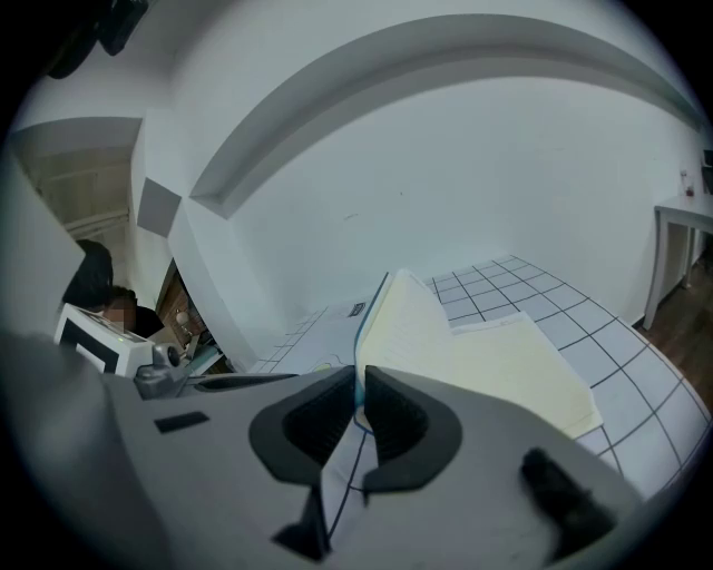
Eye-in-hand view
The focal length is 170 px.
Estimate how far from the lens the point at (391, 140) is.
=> The camera's distance to the point at (391, 140) comes out to 40.9 cm.
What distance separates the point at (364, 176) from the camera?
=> The camera's distance to the point at (364, 176) comes out to 47.1 cm.
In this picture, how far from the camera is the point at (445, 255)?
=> In camera coordinates, the point at (445, 255) has a depth of 49.1 cm.
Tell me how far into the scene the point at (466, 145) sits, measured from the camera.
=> The z-distance from the camera to the point at (466, 145) is 35.4 cm.
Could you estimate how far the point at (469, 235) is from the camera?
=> The depth of the point at (469, 235) is 44.8 cm.
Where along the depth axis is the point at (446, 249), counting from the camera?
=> From where the picture was taken, the point at (446, 249) is about 48.4 cm away.
